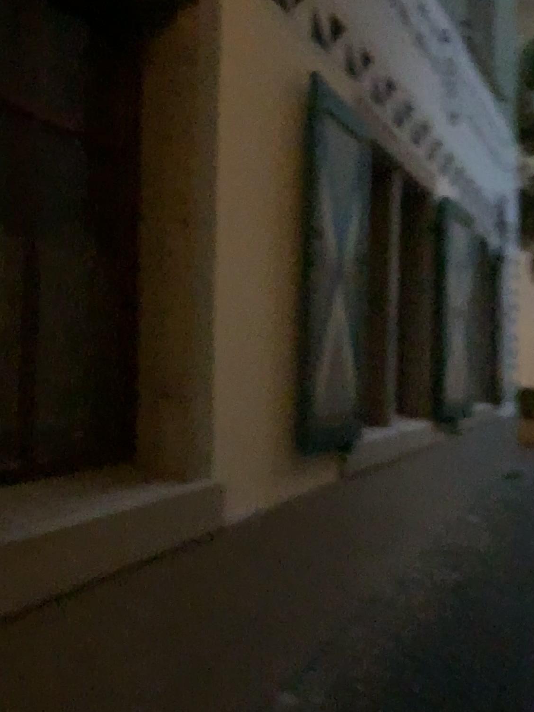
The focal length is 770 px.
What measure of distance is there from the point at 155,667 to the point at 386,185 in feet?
9.92

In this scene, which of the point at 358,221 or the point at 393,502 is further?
the point at 393,502

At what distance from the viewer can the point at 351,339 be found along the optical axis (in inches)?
141

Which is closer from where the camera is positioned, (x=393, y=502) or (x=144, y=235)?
(x=144, y=235)

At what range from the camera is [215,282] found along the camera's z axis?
8.27ft

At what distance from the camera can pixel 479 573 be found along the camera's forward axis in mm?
4457

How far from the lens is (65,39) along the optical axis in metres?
2.71

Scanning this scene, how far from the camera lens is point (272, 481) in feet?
9.69

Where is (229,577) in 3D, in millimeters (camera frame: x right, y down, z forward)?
(-125, 747, 2596)

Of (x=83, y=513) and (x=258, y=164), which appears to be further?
(x=258, y=164)

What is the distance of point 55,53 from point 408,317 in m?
2.78

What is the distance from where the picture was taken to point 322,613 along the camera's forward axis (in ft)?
11.0

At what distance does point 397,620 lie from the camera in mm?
3707

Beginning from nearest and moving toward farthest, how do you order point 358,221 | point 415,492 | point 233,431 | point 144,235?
point 144,235
point 233,431
point 358,221
point 415,492

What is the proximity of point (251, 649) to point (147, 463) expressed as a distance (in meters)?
0.83

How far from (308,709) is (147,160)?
1.99m

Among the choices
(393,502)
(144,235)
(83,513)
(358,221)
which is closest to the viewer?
(83,513)

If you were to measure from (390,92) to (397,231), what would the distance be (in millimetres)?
785

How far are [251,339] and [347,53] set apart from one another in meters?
1.62

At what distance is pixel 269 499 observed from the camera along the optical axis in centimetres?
292

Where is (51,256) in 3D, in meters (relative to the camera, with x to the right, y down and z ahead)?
(-0.61, -0.28, 2.20)

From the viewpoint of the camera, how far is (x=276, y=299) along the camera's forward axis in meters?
2.95

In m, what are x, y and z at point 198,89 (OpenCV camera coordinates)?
(-0.22, -0.84, 2.44)
